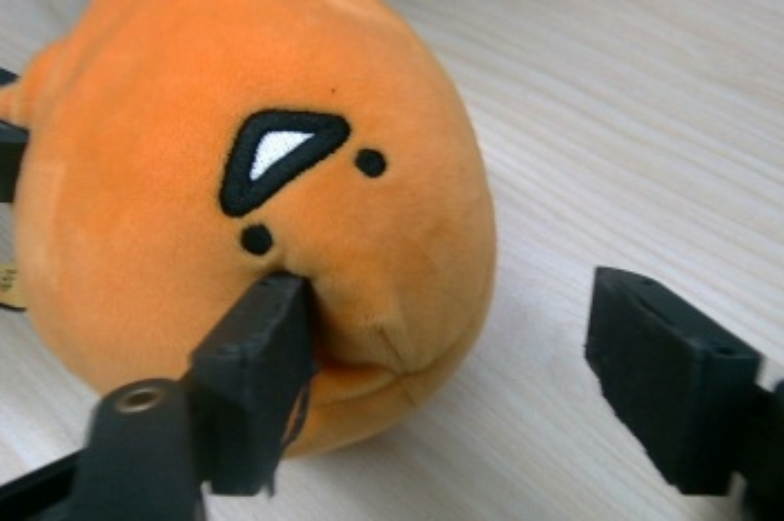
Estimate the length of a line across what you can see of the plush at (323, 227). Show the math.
Physical span ≈ 8.9 cm
Opposite edges: (14, 227), (493, 227)
Apparent span = 493 - 14 = 479 px
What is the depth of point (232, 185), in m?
0.073
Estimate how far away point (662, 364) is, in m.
0.075
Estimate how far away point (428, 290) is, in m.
0.079
